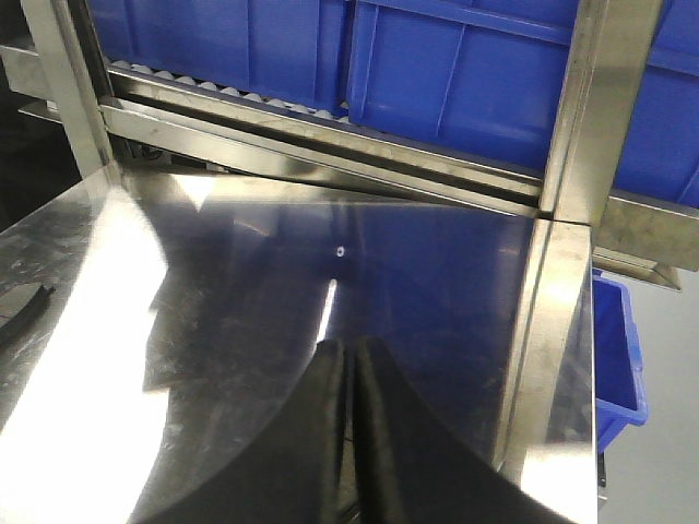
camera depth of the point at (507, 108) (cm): 64.0
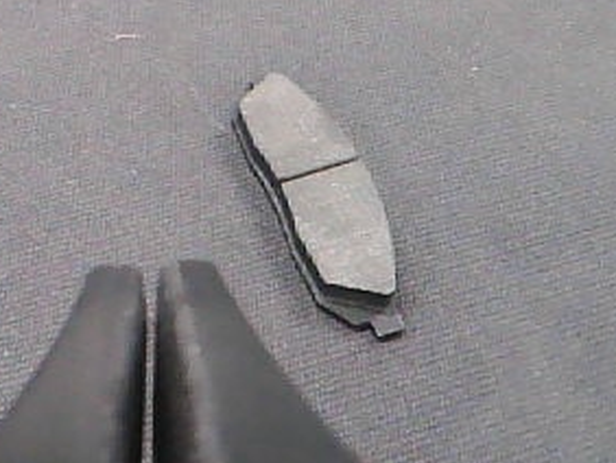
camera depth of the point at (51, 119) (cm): 39.9
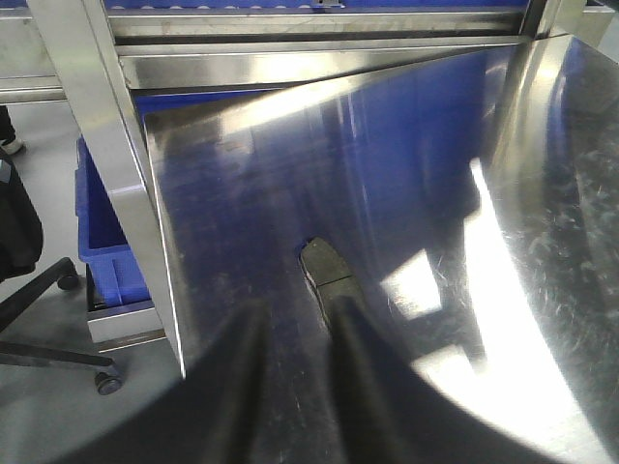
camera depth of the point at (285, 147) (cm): 52.3
